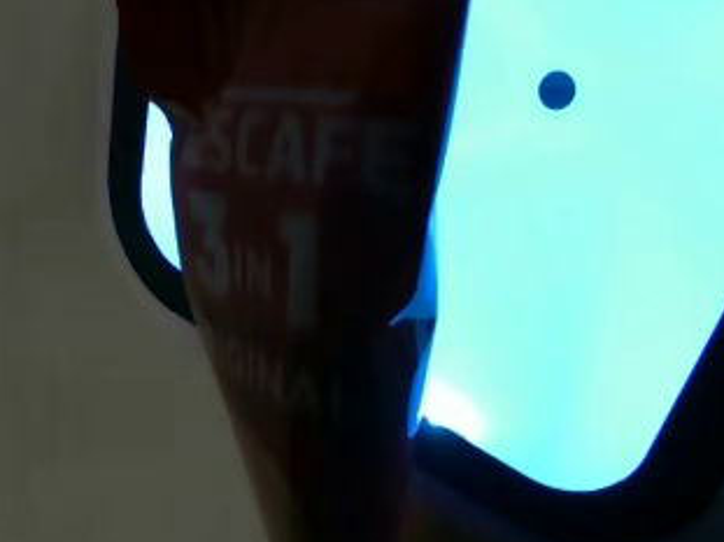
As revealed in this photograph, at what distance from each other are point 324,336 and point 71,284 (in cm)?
12.1

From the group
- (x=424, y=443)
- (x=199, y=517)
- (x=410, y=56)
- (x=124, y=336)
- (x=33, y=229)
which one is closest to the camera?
(x=410, y=56)

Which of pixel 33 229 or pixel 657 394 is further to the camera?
pixel 33 229

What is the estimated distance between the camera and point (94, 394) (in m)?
0.189

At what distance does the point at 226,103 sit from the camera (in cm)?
6.8

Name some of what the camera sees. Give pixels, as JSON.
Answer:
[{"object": "scanner", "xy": [673, 180]}, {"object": "red sachet", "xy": [289, 250]}]

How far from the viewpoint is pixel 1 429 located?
0.177m

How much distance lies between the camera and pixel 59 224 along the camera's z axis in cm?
16.1

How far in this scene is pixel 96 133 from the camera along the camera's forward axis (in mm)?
158

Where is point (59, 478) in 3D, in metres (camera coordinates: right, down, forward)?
(-0.081, 0.055, 0.195)

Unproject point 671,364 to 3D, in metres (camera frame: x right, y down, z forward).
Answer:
(0.030, 0.009, 0.074)

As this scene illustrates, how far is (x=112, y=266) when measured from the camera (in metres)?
0.175

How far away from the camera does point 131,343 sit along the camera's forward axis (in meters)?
0.190

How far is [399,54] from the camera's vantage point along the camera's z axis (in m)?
0.064

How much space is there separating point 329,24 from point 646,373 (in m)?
0.045

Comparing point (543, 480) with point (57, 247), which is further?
point (57, 247)

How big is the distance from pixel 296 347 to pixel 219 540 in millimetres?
214
